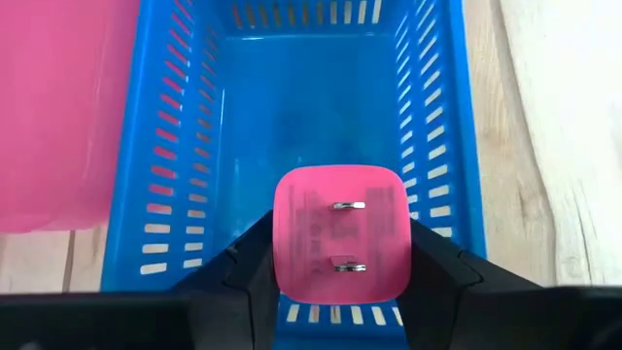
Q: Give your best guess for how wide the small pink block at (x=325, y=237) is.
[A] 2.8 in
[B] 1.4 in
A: B
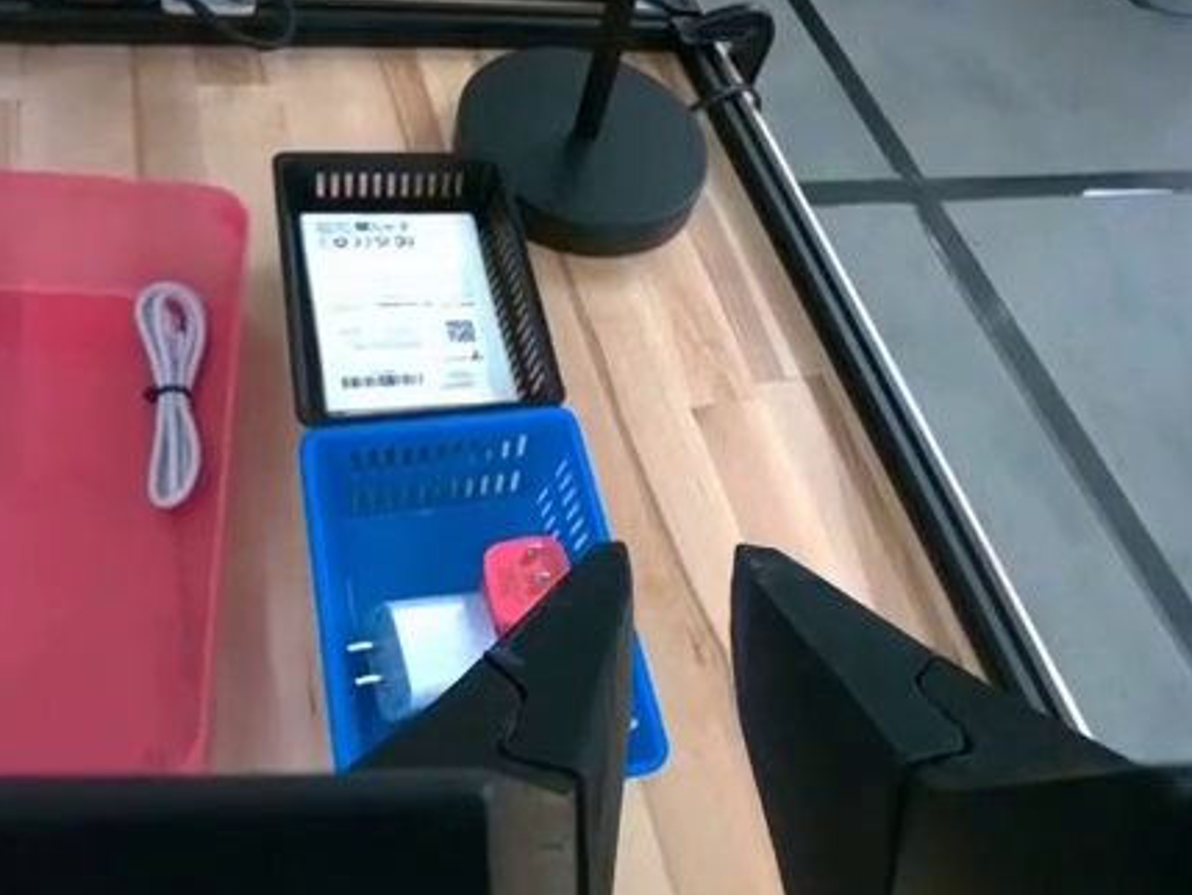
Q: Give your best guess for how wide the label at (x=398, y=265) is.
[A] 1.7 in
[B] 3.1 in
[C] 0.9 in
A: B
